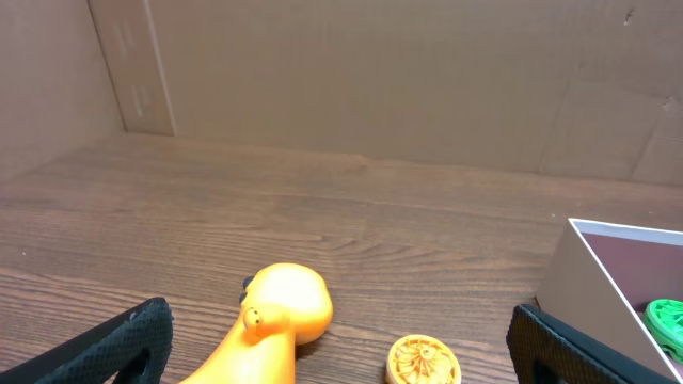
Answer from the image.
The sideways and vertical offset from the gripper's axis to the green finned wheel toy @ <663, 319> is 27.0 centimetres right and 15.1 centimetres down.
The arm brings its fingertips to the yellow disc @ <421, 358> by translating the gripper 5.7 centimetres right, 14.5 centimetres down and 10.1 centimetres forward.
Measured from the fingertips, the orange toy @ <285, 313> is 15.0 centimetres away.
To be level with the green finned wheel toy @ <663, 319>, the gripper must still advance 14.3 centimetres.
